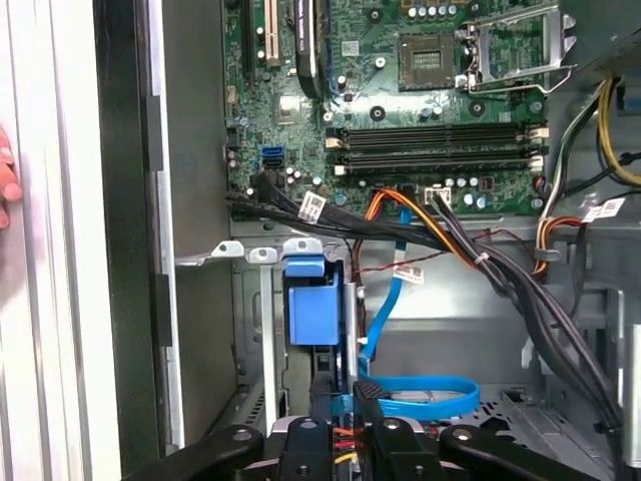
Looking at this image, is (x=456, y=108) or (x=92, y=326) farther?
(x=92, y=326)

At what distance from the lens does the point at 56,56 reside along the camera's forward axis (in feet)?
1.16

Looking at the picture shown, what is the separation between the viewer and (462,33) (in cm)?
29.9

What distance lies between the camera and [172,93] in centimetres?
18.6

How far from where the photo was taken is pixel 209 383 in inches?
10.17

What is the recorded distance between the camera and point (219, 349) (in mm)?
290

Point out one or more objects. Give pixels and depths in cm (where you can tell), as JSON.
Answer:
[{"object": "light blue flat data cable", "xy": [431, 409]}, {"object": "disk", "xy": [306, 312], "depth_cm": 17.8}]

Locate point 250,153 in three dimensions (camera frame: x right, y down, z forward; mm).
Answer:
(-55, -74, 319)

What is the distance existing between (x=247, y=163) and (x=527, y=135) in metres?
0.21

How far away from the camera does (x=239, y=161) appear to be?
31.8cm

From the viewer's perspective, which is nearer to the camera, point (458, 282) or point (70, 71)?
point (458, 282)

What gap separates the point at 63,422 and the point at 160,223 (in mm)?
314

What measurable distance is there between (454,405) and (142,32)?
21.0cm

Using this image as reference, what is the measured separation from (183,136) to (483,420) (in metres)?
0.28

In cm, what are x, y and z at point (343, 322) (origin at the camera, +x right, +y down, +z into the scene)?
(1.1, 3.6, 19.0)

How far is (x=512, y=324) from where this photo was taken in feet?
1.07

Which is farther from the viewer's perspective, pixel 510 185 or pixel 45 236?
pixel 45 236

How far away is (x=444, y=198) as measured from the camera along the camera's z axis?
27.9cm
